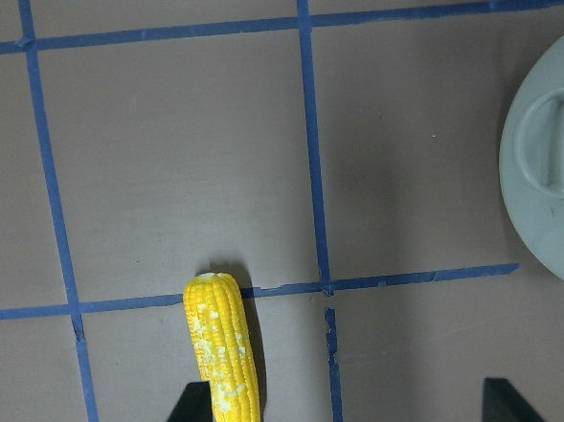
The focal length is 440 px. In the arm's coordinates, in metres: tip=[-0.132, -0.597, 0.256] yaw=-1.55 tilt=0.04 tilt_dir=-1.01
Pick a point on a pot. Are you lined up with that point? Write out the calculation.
Pot: pixel (555, 191)
Spot straight below the gripper: (315, 267)
Offset right in the image ≈ 0.152 m
Offset up in the image ≈ 0.068 m
Image right, in the arm's axes = (cos(yaw), sin(yaw)) = (cos(-1.55), sin(-1.55)) = (0.021, -1.000)
Image up, in the arm's axes = (-sin(yaw), cos(yaw)) = (1.000, 0.021)
Move = offset right × image right + offset up × image up = 0.152 × (0.021, -1.000) + 0.068 × (1.000, 0.021) = (0.071, -0.151) m
New position = tip + move = (-0.132, -0.597) + (0.071, -0.151) = (-0.061, -0.748) m
Length of the move = √(0.071² + (-0.151)²) = 0.167 m
Lined up (within 0.02 m)? 0.167 ≥ 0.02, so no
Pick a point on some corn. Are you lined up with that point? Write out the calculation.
Corn: pixel (222, 359)
Spot straight below the gripper: (315, 267)
Offset right in the image ≈ -0.082 m
Offset up in the image ≈ -0.070 m
Image right, in the arm's axes = (cos(yaw), sin(yaw)) = (cos(-1.55), sin(-1.55)) = (0.021, -1.000)
Image up, in the arm's axes = (-sin(yaw), cos(yaw)) = (1.000, 0.021)
Move = offset right × image right + offset up × image up = -0.082 × (0.021, -1.000) + (-0.070) × (1.000, 0.021) = (-0.072, 0.081) m
New position = tip + move = (-0.132, -0.597) + (-0.072, 0.081) = (-0.204, -0.516) m
Length of the move = √((-0.072)² + 0.081²) = 0.108 m
Lined up (within 0.02 m)? 0.108 ≥ 0.02, so no
